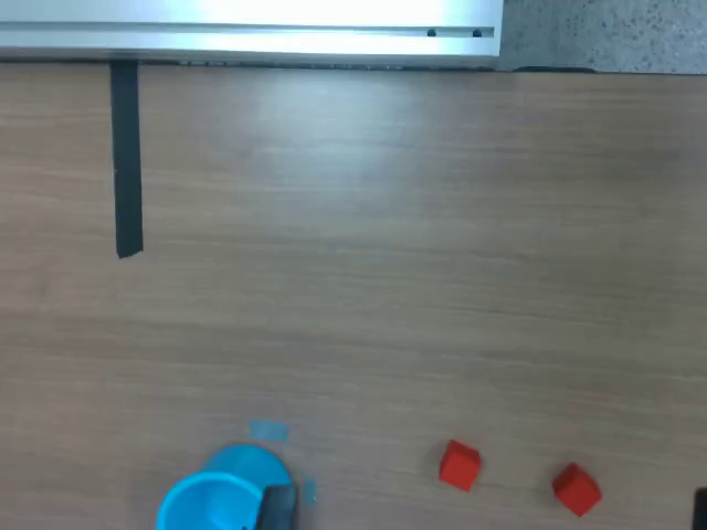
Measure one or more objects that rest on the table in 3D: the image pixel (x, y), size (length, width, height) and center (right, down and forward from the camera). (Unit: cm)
- red cube: [573, 486], [2.7, 2.5, 3.0], [17.4, 17.2, 53.0] cm
- red cube: [460, 466], [2.7, 2.6, 3.0], [8.4, 15.8, 54.1] cm

